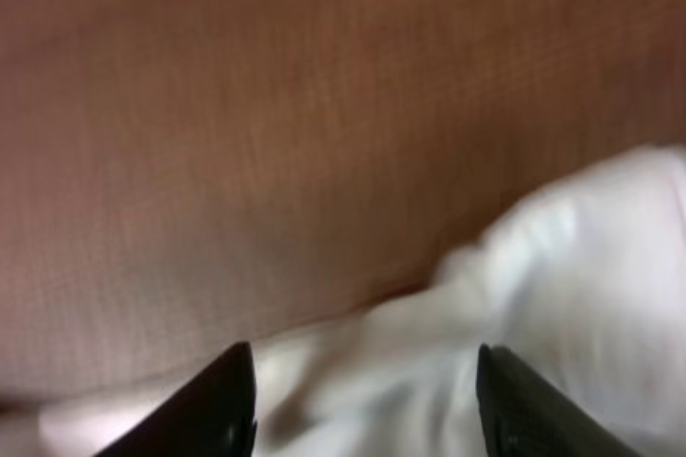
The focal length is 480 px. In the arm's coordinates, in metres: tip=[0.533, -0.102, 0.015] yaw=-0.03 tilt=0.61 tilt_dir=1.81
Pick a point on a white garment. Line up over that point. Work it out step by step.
White garment: at (594, 283)
Going straight down, the gripper lands at: (392, 349)
Error right in the image ≈ 0.047 m
Error up in the image ≈ 0.015 m
Image right, in the arm's axes = (cos(yaw), sin(yaw)) = (cos(-0.03), sin(-0.03)) = (1.000, -0.030)
Image up, in the arm's axes = (-sin(yaw), cos(yaw)) = (0.030, 1.000)
Move = error right × image right + error up × image up = 0.047 × (1.000, -0.030) + 0.015 × (0.030, 1.000) = (0.047, 0.014) m
Goal = tip + move = (0.533, -0.102) + (0.047, 0.014) = (0.580, -0.088) m
Distance to move = √(0.047² + 0.014²) = 0.049 m
Lined up already (within 0.02 m)? 0.049 ≥ 0.02, so no
